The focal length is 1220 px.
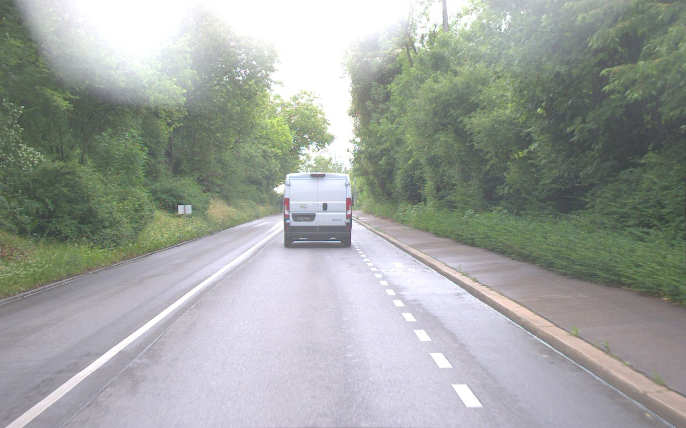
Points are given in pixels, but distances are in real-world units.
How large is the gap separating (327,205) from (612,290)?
64.9ft

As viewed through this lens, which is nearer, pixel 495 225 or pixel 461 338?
pixel 461 338

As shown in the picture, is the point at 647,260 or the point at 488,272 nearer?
the point at 647,260

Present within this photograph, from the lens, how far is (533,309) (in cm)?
1478

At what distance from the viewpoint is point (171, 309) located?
16372 millimetres

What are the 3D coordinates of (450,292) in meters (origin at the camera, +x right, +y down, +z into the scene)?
(1.68, 1.25, 18.67)

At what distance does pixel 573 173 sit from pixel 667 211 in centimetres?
810

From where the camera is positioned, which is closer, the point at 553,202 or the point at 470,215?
the point at 553,202

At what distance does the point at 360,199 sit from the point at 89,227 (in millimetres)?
8006

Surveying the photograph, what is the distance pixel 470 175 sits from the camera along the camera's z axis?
3932 cm

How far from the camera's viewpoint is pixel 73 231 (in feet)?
103

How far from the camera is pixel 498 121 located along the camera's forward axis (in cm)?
2862

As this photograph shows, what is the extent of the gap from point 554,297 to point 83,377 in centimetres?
734

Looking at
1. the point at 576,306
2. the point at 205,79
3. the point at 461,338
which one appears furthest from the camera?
the point at 205,79

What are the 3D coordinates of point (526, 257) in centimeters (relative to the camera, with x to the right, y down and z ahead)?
(368, 94, 2427)

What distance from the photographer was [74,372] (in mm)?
10760

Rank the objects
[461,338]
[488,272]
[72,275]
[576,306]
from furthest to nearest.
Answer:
[72,275]
[488,272]
[576,306]
[461,338]

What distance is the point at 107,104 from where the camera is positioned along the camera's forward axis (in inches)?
1554

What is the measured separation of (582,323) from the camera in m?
13.0

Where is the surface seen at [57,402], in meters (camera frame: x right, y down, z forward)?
(-2.12, 1.44, 9.15)

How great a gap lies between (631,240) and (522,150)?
509 inches

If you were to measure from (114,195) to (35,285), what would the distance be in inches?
405

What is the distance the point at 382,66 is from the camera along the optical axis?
6991 cm
